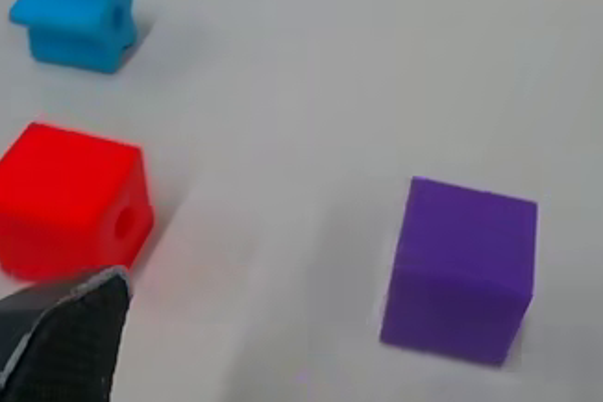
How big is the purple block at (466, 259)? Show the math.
Real size ≈ 3.7 cm
Edges: (446, 355), (481, 190)
Size in the image = √((481 - 446)² + (355 - 190)²) = 169 px
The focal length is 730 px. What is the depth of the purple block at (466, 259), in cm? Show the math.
Depth = focal length · real size / size in the image = 730 · 3.7 / 169 = 16.0 cm
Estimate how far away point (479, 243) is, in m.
0.150
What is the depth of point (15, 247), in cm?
16.5
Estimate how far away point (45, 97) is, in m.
0.225
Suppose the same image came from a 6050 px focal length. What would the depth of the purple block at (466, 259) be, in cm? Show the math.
Depth = focal length · real size / size in the image = 6050 · 3.7 / 169 = 132.5 cm
